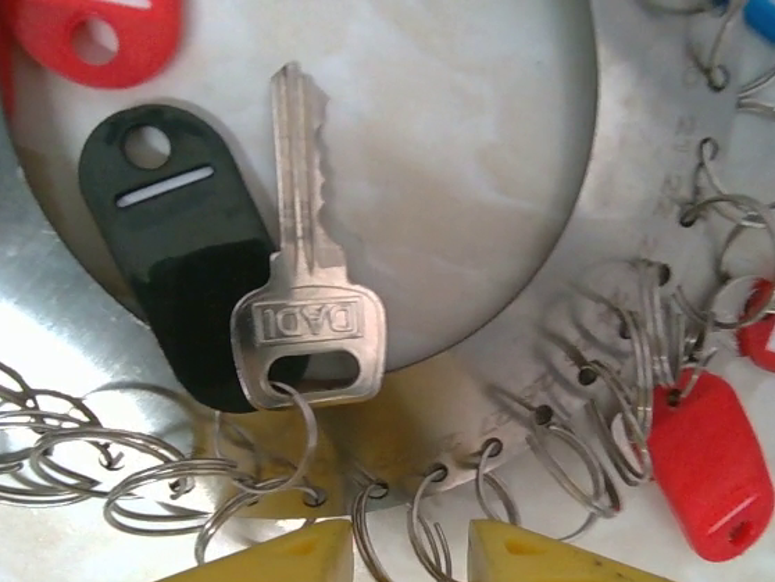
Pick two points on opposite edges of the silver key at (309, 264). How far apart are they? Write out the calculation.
Real size ≈ 5.1 cm
Edge pixels: (309, 78), (309, 400)
Size in the image = 400 - 78 = 322 px
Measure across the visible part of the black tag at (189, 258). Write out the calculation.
Real size ≈ 2.2 cm
Edge pixels: (130, 287), (264, 223)
Size in the image = √((264 - 130)² + (287 - 223)²) = 148 px
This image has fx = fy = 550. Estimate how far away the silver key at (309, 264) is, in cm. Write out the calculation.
Depth = focal length × real size / size in the image = 550 × 5.1 / 322 = 8.7 cm
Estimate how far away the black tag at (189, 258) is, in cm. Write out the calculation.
Depth = focal length × real size / size in the image = 550 × 2.2 / 148 = 8.2 cm
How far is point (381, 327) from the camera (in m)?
0.09
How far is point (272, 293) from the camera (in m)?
0.09
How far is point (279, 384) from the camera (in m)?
0.09
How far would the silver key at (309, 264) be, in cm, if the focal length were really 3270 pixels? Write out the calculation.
Depth = focal length × real size / size in the image = 3270 × 5.1 / 322 = 51.8 cm
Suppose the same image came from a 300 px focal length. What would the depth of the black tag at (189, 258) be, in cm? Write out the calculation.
Depth = focal length × real size / size in the image = 300 × 2.2 / 148 = 4.5 cm
